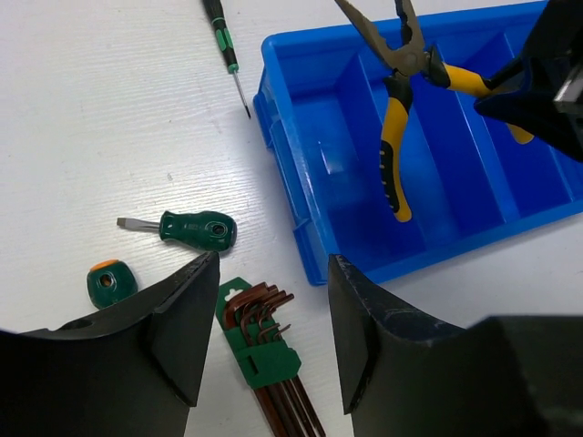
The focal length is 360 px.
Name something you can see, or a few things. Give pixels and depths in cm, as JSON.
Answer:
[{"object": "green stubby screwdriver", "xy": [196, 229], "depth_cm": 28.3}, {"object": "tray", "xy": [301, 191], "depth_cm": 26.0}, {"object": "orange cap", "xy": [105, 264], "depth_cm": 26.6}, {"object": "reddish hex keys", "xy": [264, 337], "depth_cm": 29.4}, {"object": "held pliers", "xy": [393, 122], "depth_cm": 22.3}, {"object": "thin dark driver", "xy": [223, 45], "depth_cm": 33.8}]

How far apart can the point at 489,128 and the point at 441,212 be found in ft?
0.386

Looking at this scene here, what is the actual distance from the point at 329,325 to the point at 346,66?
238 mm

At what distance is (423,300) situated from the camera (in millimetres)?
346

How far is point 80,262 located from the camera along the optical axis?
28.6 centimetres

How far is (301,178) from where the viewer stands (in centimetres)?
25.0

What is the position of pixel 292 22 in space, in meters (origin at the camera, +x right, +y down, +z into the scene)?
(0.009, -0.207, 0.369)

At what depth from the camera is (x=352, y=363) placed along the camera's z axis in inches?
3.63

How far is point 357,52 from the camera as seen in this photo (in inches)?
12.31

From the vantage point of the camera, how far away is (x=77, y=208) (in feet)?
0.962

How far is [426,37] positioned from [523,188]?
0.607 ft

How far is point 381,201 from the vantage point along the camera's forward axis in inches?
13.37

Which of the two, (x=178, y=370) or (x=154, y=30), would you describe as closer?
(x=178, y=370)

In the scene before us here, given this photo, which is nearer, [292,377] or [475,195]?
[292,377]

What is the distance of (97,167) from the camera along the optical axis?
0.302 m

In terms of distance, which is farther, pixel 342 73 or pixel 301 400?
pixel 342 73

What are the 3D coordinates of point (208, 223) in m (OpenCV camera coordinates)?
(-0.061, 0.001, 0.284)

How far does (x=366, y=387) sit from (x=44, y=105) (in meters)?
0.344
